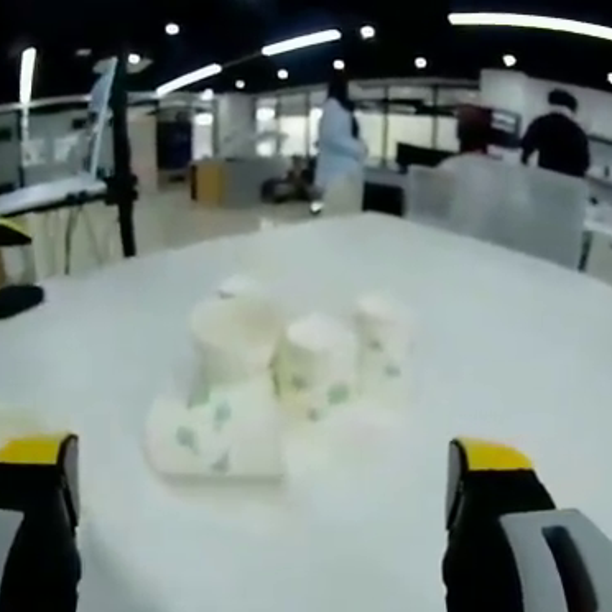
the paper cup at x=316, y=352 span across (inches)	2.2
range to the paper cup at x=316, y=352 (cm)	22.5
